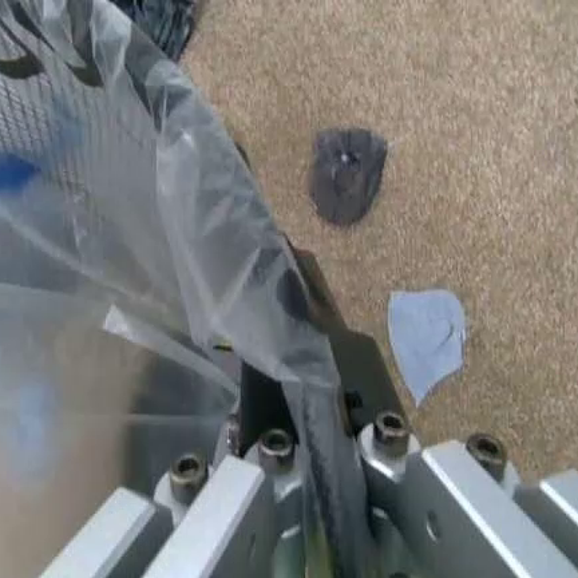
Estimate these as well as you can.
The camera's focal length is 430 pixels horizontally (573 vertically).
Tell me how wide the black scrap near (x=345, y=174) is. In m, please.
A gripper closing on the black scrap near (x=345, y=174) needs an opening of about 0.05 m.
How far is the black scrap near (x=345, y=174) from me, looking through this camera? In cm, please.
Measured from the camera, the black scrap near (x=345, y=174) is 33 cm away.
